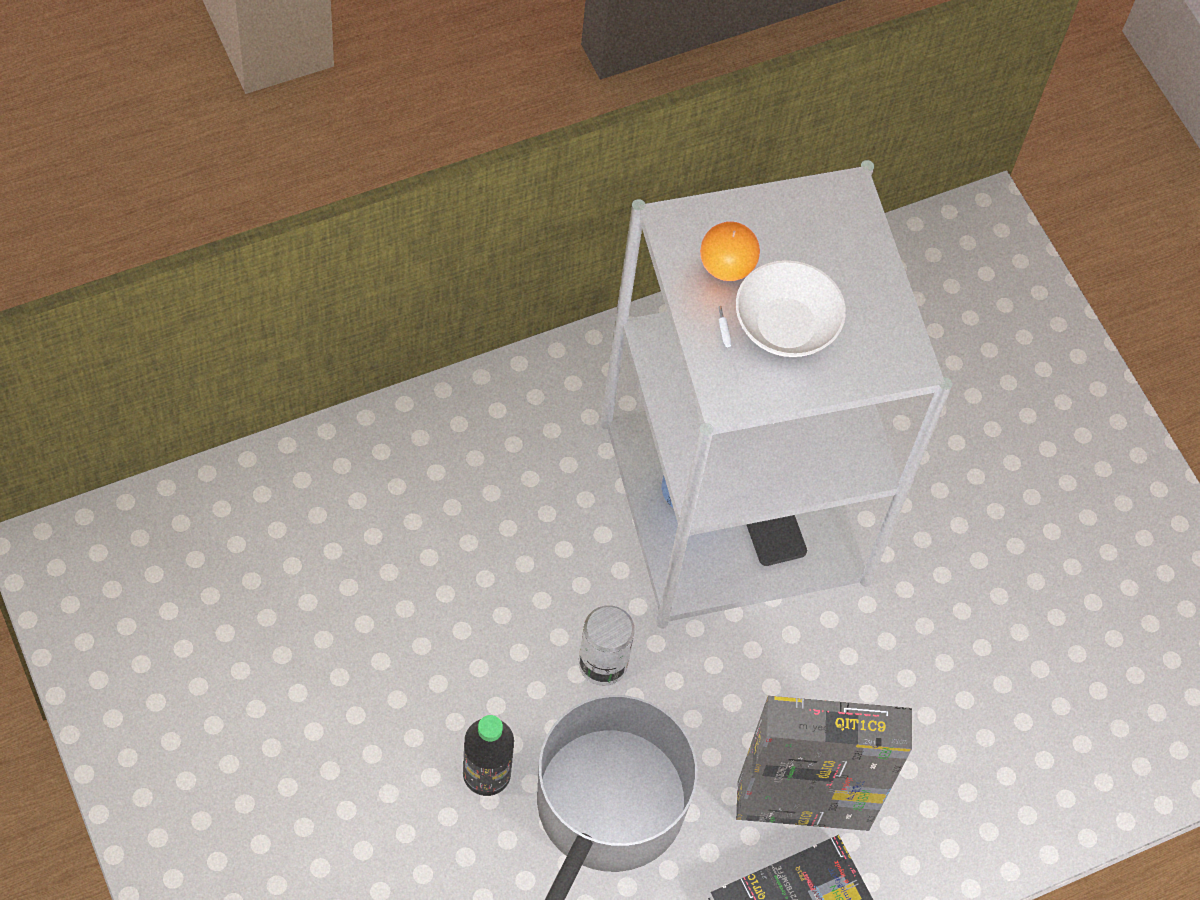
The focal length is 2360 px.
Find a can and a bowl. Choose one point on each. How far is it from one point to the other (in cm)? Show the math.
Can: pixel (606, 645), depth ≈ 303.3 cm
Bowl: pixel (790, 308), depth ≈ 277.6 cm
Offset in the image plane ≈ 46.9 cm
Depth offset = 303.3 - 277.6 = 25.7 cm
Straight-line distance = √(offset in the image plane² + depth offset²) = √(46.9² + 25.7²) = 53.5 cm
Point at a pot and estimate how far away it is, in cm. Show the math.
Pixel: (613, 785)
Opposite edges: (609, 695), (624, 870)
Span in the image = √((624 - 609)² + (870 - 695)²) = 176 px
True span ≈ 22.2 cm
Depth = focal length × true span / span in the image = 2360 × 22.2 / 176 = 297.7 cm
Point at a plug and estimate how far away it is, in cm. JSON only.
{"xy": [724, 328], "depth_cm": 275.1}
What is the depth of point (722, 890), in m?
2.991
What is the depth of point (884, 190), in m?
3.458
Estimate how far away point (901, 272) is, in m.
2.815
